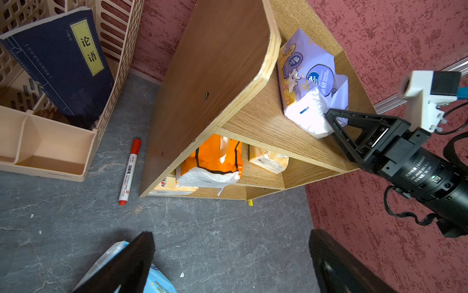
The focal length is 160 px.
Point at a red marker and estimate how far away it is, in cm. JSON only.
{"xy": [129, 172], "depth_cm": 36.8}
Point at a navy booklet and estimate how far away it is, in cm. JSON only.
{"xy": [63, 63], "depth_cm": 27.7}
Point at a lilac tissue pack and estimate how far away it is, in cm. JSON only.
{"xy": [306, 78], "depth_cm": 23.0}
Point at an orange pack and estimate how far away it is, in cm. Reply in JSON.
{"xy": [215, 157], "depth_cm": 24.4}
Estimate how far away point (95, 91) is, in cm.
35.3
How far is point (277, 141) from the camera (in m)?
0.21
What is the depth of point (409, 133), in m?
0.20
